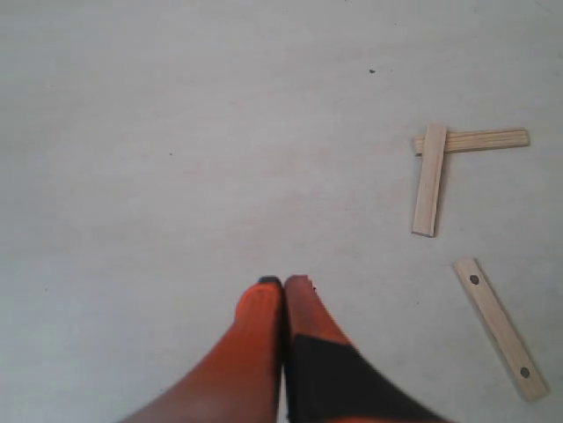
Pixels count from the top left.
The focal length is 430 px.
Q1. what is the distance from camera to point (67,24) minus the distance to point (230,278)
Give it in mm. Roughly is fine. Return JSON.
A1. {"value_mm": 114}

Q2. Tell me the depth offset from point (30,320) to point (553,16). Give it in mm. Roughly is fine. Return JSON.
A2. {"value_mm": 160}

Q3. Give the depth of point (215,96) relative to the camera. Give it in mm. Roughly is fine. Return JSON.
A3. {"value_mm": 438}

Q4. Find the depth of point (330,258). Give it in mm. Roughly is fine. Return JSON.
A4. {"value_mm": 370}

Q5. distance from camera to point (560,76) (mm)? Roughly is fine. Return JSON.
A5. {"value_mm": 463}

